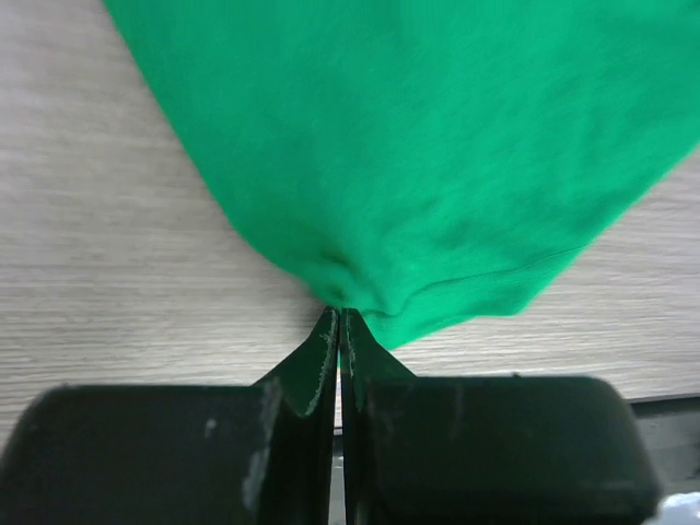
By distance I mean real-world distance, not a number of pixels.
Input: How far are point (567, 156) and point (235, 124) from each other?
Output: 11.2 centimeters
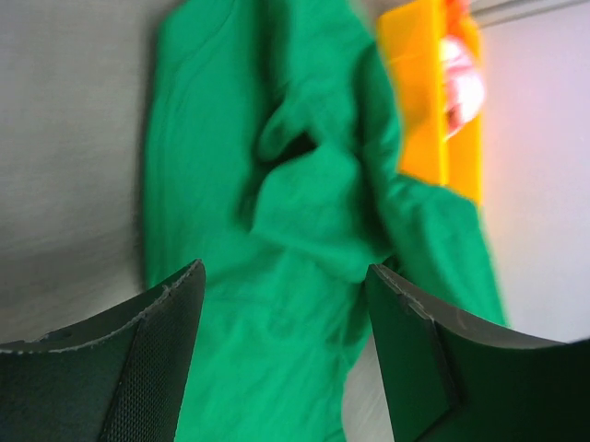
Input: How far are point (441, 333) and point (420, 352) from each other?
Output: 1.4 centimeters
